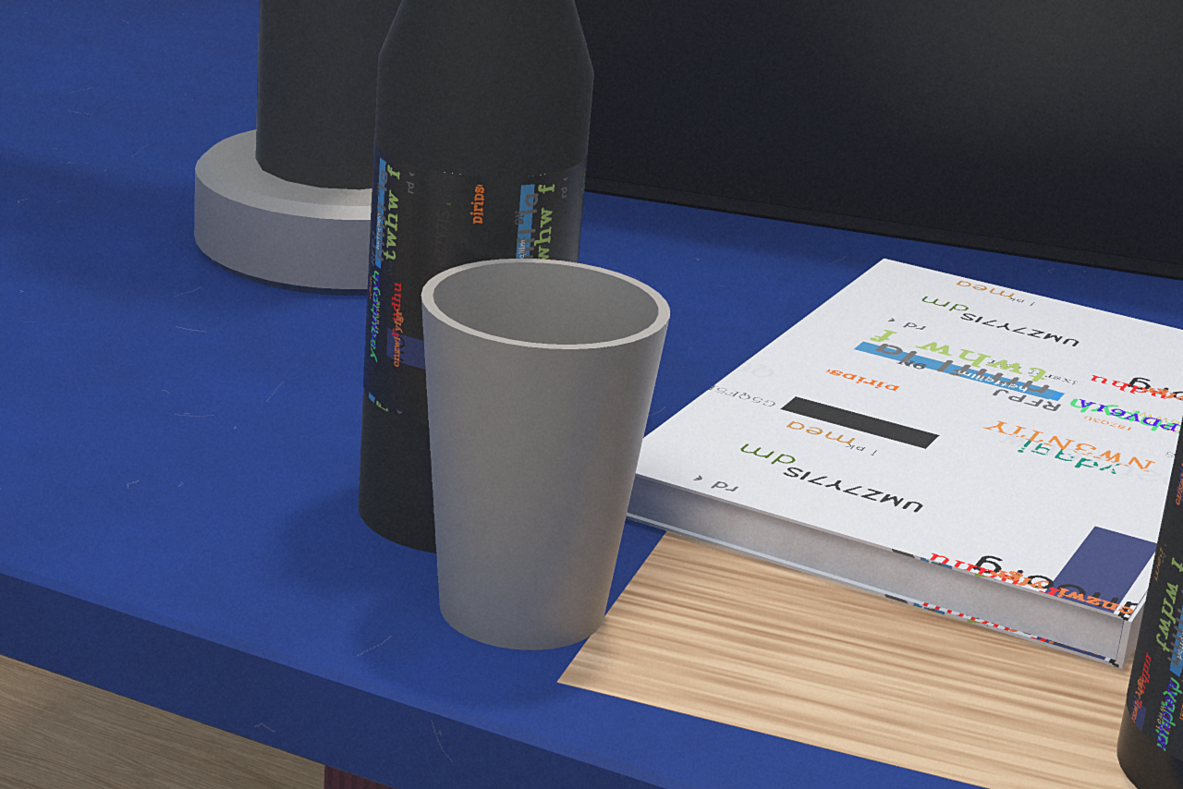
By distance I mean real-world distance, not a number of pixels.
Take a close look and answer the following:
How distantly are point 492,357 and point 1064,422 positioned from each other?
25.2 cm

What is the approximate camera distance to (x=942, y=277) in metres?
0.860

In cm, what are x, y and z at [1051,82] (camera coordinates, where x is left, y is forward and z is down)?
(-18.2, 89.1, -12.3)

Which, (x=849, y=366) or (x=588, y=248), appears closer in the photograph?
(x=849, y=366)

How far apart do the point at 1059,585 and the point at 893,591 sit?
48 millimetres

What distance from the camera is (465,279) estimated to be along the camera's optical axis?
0.607 meters

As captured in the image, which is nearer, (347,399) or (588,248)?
(347,399)

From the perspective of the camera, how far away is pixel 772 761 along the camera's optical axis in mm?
563

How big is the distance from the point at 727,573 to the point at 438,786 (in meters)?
0.118

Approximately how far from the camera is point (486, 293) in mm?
614

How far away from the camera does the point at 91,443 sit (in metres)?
0.701

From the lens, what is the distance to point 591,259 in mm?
895

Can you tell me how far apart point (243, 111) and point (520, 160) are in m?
0.463

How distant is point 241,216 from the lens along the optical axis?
0.830m

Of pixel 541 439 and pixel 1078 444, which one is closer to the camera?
pixel 541 439

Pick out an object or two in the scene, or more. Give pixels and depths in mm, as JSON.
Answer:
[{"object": "book", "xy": [941, 455], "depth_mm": 706}, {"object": "laptop", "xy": [903, 119], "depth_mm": 916}]

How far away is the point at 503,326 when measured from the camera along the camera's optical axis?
0.619 metres

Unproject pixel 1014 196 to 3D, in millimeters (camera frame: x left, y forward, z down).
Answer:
(-174, 924, -81)
